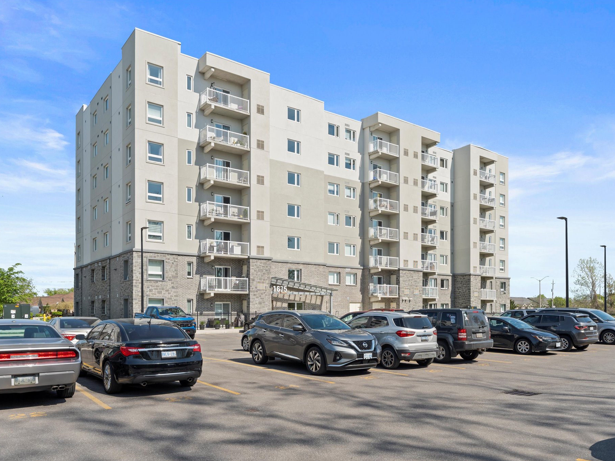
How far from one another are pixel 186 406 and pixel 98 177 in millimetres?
38151

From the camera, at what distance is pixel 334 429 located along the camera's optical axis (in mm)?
7713

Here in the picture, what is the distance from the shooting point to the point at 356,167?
47472 millimetres

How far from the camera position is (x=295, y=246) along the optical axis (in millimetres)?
42079

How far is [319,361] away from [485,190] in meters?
52.6

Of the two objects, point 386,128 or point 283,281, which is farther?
point 386,128

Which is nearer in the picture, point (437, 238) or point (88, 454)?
point (88, 454)

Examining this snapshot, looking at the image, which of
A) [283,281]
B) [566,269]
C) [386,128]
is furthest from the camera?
[386,128]

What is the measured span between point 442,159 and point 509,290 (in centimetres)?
1887

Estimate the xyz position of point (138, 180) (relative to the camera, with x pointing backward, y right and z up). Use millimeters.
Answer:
(-34144, -11383, 3394)

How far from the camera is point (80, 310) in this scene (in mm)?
46647

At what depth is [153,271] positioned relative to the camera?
113ft

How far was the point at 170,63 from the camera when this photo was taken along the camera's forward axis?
36274mm

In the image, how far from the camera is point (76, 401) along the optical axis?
9621 millimetres

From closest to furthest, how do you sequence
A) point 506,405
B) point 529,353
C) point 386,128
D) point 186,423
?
1. point 186,423
2. point 506,405
3. point 529,353
4. point 386,128

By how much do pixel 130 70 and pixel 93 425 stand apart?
108 ft

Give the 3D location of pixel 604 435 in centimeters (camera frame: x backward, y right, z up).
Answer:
(-749, 444, -306)

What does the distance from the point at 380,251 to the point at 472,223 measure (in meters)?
14.0

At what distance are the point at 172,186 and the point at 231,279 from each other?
26.0 ft

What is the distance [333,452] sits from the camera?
6.54m

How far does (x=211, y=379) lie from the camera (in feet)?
40.5

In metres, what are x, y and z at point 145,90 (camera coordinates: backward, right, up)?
(-34.89, -11.14, 9.65)

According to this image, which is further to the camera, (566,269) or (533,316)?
(566,269)
